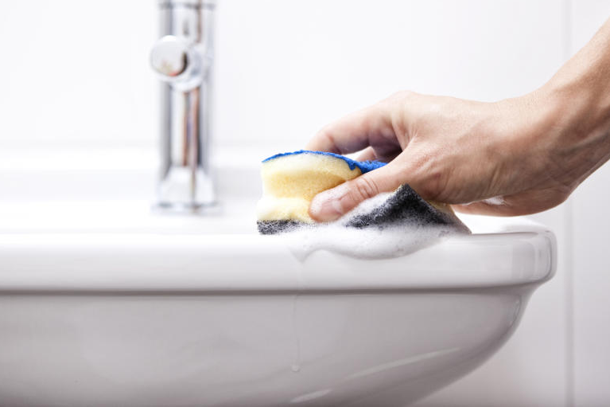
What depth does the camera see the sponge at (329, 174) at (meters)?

around 0.562 m

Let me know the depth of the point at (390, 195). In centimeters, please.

around 53.9 cm

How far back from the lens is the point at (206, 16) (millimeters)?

around 810 mm

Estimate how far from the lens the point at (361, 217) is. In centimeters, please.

around 53.8 cm

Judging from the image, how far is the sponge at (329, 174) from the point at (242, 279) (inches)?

around 3.4 in

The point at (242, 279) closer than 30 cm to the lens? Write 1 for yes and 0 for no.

0

